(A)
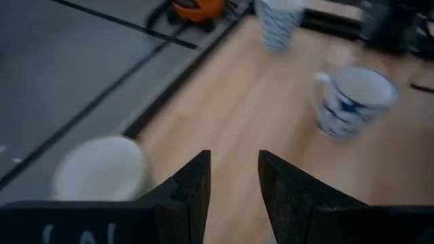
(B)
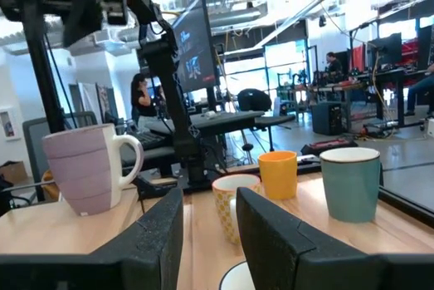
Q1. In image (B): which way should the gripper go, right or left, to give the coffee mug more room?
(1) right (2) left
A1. 1

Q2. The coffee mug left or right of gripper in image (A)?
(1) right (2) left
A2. 1

